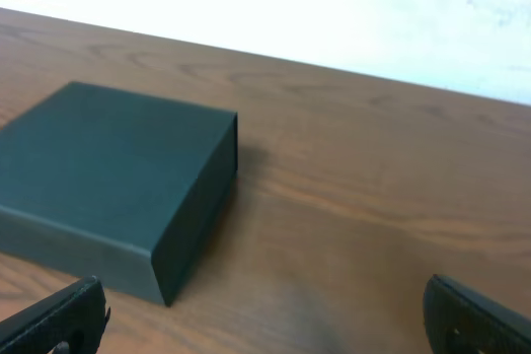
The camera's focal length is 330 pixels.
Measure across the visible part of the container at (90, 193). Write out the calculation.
Real size ≈ 19.3 cm
Opposite edges: (56, 269), (115, 89)
Size in the image = sqrt((115 - 56)^2 + (269 - 89)^2) = 189 px
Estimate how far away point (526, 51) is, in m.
0.512
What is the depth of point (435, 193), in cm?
38.9
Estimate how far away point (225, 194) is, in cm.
36.4
